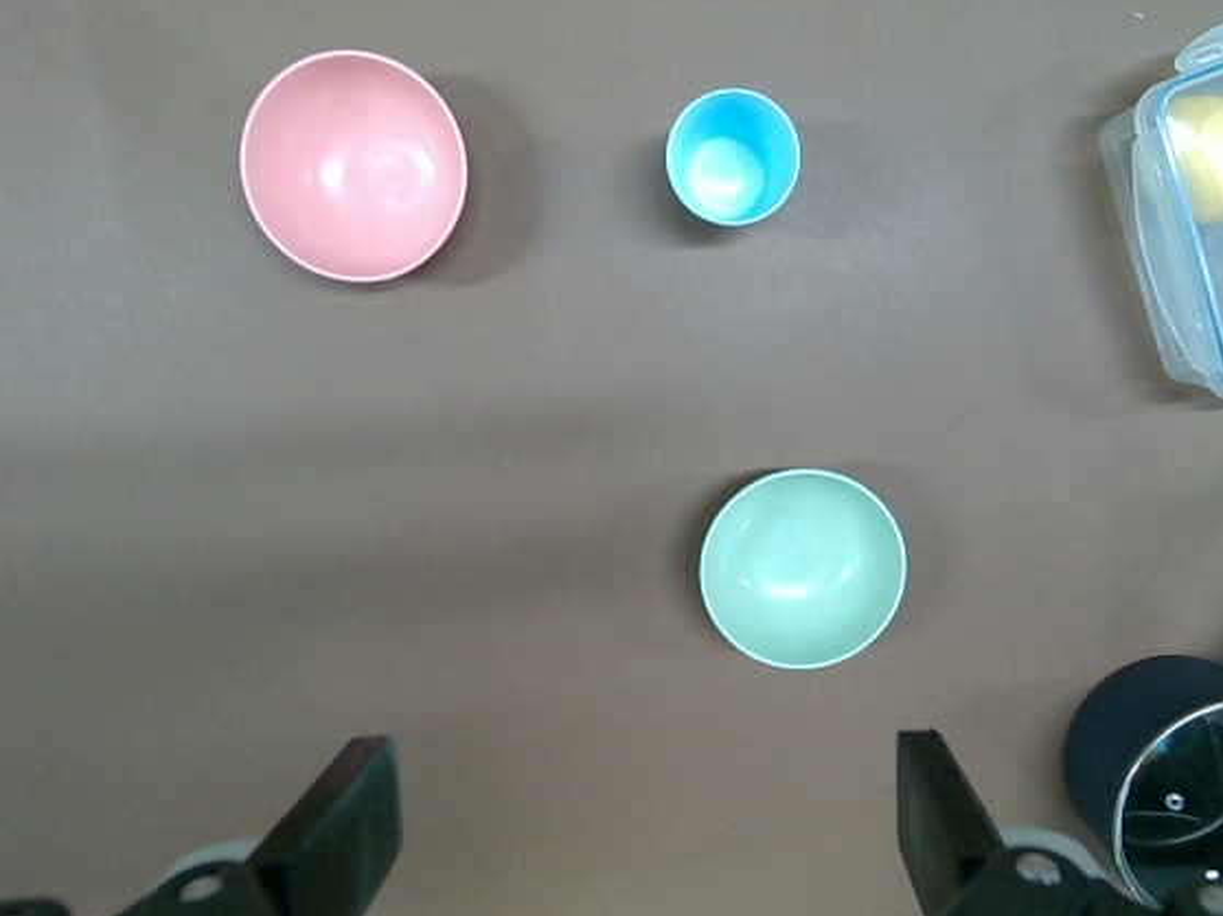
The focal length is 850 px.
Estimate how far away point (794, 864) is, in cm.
64.1
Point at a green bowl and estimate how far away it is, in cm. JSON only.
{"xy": [801, 551], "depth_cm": 59.8}
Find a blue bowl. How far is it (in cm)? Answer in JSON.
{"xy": [733, 145], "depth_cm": 55.7}
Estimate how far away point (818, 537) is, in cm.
59.7
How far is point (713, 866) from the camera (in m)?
0.64
